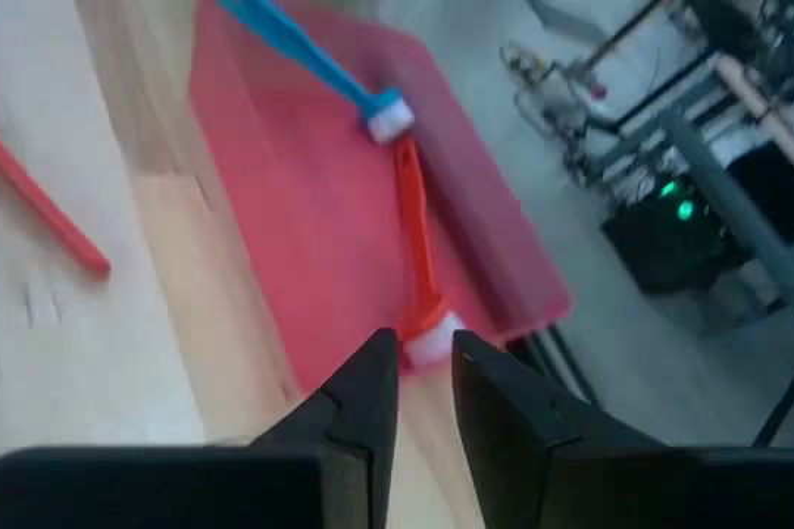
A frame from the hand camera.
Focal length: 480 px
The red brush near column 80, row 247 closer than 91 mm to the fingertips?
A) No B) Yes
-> A) No
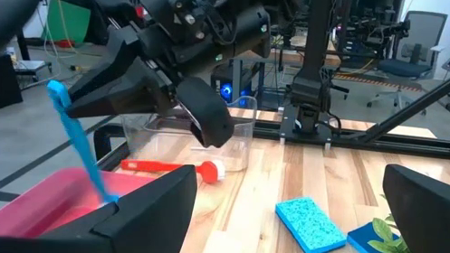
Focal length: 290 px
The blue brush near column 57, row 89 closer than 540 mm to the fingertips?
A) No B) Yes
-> B) Yes
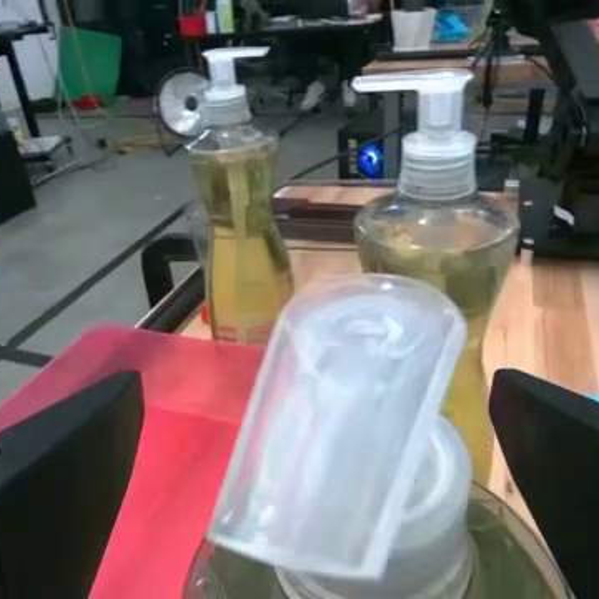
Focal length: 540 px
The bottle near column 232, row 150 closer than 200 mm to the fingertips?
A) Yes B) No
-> B) No
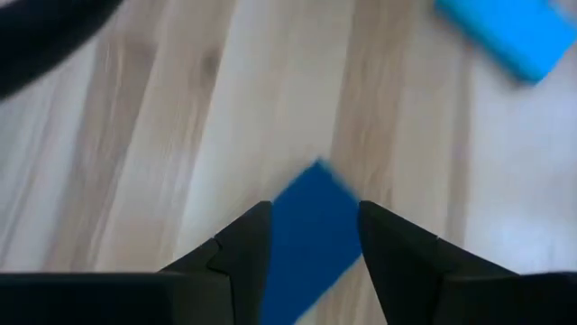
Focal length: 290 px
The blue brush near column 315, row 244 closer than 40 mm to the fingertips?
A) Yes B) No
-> B) No
